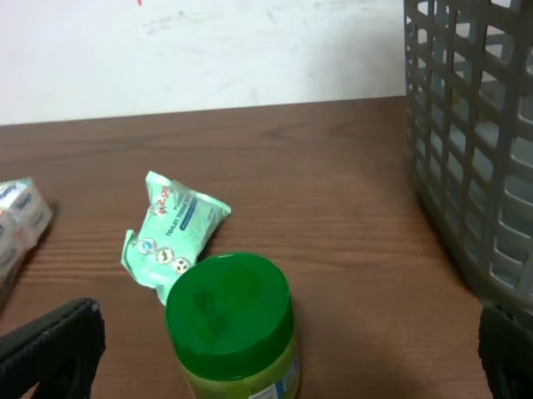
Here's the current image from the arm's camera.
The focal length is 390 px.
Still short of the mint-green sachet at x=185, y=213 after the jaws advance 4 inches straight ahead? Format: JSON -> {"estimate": true}
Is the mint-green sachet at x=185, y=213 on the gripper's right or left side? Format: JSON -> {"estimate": "left"}
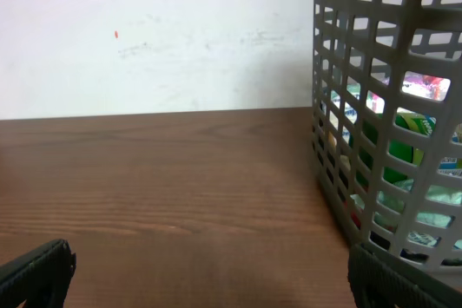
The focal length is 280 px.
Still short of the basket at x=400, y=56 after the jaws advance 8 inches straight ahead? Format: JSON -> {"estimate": false}
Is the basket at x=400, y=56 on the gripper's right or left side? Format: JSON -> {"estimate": "right"}
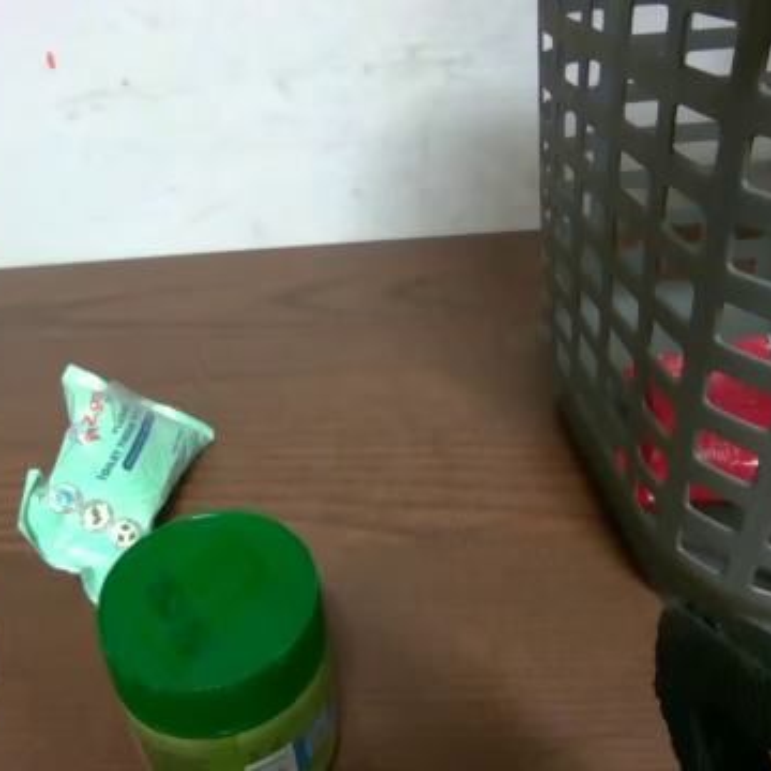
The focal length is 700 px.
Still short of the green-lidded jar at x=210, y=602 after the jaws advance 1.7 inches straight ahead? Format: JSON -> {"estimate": true}
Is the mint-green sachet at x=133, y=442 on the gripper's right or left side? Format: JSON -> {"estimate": "left"}
